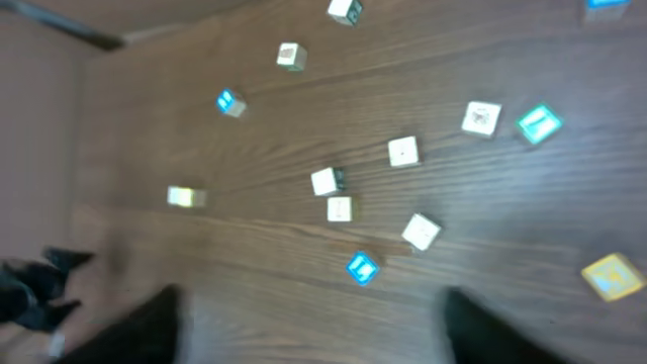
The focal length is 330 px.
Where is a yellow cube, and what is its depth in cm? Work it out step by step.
Location: (612, 276)
Opposite edges: (598, 291), (630, 262)
Size in pixels = sqrt((630 - 598)^2 + (291 - 262)^2) = 43 px
Physical size ≈ 3.4 cm
Distance = focal length * physical size / size in pixels = 330 * 3.4 / 43 = 26.1 cm
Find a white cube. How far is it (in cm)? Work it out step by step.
Location: (421, 232)
Opposite edges: (413, 244), (429, 219)
Size in pixels = sqrt((429 - 413)^2 + (244 - 219)^2) = 30 px
Physical size ≈ 3.2 cm
Distance = focal length * physical size / size in pixels = 330 * 3.2 / 30 = 35.2 cm
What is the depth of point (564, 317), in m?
0.312
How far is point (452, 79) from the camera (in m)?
0.384
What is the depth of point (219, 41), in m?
0.608
